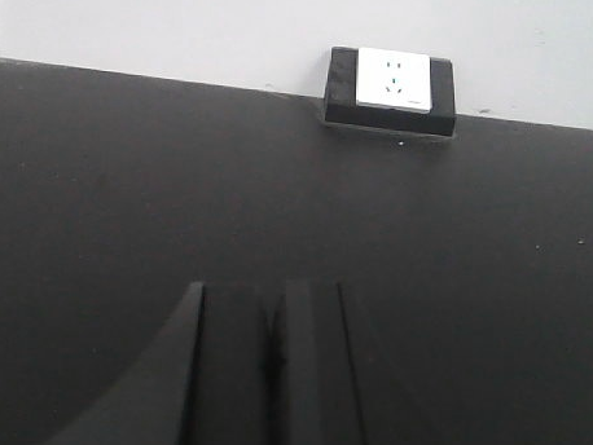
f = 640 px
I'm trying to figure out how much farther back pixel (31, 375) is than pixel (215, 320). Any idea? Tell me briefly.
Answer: Pixel (31, 375) is 23.2 cm farther back.
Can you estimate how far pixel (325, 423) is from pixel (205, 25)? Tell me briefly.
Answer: It's about 73.5 cm.
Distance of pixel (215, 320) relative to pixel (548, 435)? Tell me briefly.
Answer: It comes to 30.2 cm.
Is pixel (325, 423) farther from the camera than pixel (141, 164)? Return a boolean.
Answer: false
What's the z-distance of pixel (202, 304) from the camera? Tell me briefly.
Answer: Pixel (202, 304) sits about 10.9 cm away.
